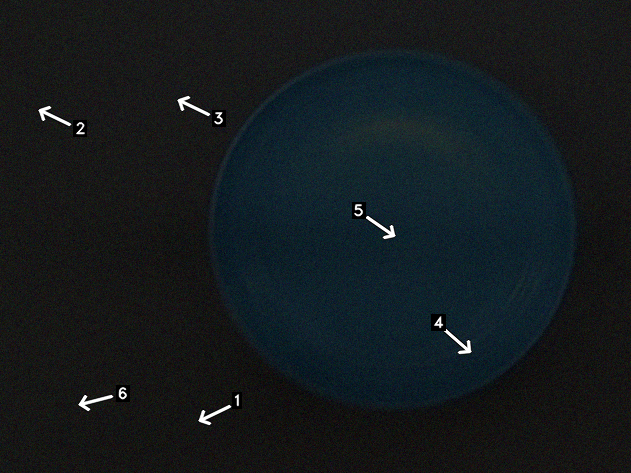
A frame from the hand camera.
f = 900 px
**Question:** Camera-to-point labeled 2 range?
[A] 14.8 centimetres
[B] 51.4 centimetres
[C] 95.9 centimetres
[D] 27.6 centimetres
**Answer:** B

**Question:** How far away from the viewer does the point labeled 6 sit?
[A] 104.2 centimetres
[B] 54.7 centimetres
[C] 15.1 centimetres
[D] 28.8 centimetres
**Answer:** B

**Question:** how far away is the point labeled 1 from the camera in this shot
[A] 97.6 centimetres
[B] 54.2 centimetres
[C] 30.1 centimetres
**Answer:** B

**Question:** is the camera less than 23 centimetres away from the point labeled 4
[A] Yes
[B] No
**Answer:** B

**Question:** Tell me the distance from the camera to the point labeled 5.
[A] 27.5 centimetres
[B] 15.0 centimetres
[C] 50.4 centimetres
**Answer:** C

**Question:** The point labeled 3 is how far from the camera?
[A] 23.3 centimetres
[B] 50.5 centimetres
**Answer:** B

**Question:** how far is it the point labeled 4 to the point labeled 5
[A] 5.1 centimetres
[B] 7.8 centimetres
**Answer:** B

